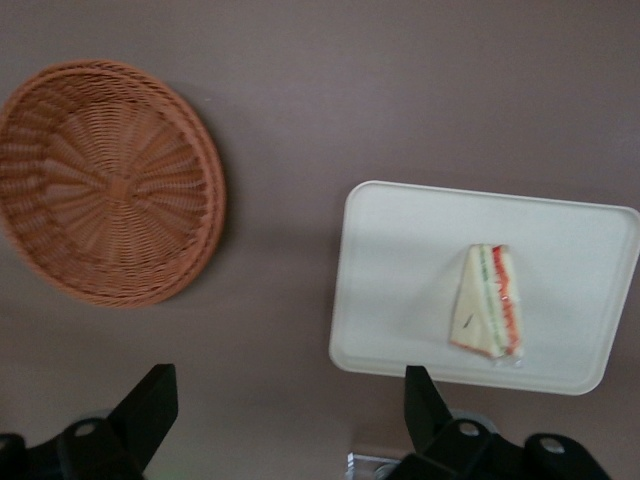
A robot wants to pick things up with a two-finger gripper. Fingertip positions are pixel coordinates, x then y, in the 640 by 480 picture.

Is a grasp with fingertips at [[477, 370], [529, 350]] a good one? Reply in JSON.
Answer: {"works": false, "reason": "slips"}

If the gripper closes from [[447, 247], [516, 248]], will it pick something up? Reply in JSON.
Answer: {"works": false, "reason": "slips"}

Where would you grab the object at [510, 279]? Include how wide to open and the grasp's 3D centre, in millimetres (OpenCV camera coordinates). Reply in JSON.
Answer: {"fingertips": [[471, 352], [524, 335]], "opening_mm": 64, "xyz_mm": [206, 116, 454]}

